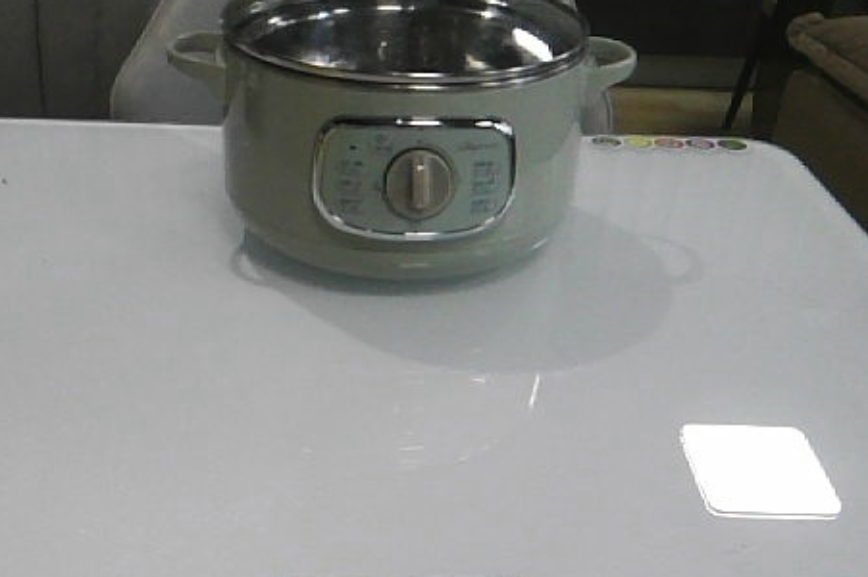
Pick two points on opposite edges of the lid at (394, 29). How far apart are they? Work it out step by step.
True size ≈ 22.9 cm
Endpoints: (224, 29), (586, 29)
Size in pixels = 586 - 224 = 362 px
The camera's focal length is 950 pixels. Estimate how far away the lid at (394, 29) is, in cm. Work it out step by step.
Distance from the camera = focal length × true size / size in pixels = 950 × 22.9 / 362 = 60.1 cm
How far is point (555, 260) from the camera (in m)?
0.662
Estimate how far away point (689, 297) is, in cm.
62.6
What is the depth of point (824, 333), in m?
0.594
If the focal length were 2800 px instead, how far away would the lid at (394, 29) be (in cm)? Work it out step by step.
Distance from the camera = focal length × true size / size in pixels = 2800 × 22.9 / 362 = 177.1 cm
